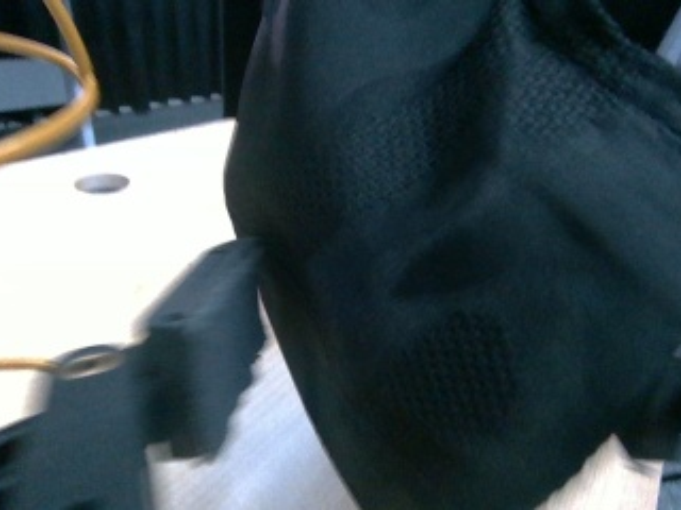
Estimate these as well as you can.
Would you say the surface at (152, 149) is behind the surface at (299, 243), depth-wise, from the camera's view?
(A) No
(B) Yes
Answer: B
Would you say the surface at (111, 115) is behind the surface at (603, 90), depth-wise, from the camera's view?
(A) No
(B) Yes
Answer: B
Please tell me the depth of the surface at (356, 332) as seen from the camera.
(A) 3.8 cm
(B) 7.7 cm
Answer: B
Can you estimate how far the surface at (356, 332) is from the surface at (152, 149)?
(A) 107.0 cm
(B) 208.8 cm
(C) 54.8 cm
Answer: C
